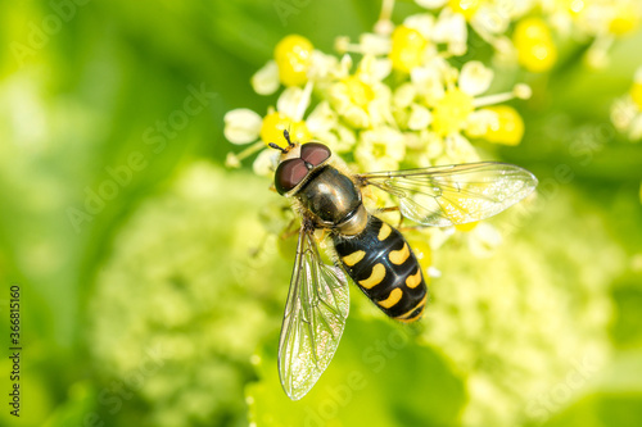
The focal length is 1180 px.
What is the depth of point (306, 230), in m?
0.063
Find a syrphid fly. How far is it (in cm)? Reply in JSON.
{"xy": [367, 244], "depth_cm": 6.2}
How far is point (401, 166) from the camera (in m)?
0.064
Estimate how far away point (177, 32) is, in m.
0.077
